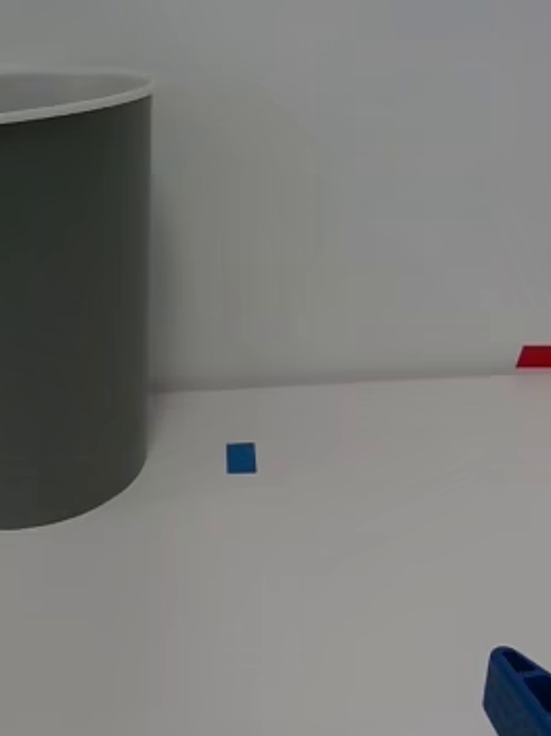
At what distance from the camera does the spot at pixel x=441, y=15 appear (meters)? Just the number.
0.526
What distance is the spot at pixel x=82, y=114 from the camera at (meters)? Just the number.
0.375
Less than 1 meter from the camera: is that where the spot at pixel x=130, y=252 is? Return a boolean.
True
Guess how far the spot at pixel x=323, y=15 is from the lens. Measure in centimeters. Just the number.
52.7
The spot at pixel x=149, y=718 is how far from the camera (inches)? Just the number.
13.4
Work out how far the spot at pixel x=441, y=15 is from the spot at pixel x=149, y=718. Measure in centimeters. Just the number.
43.2
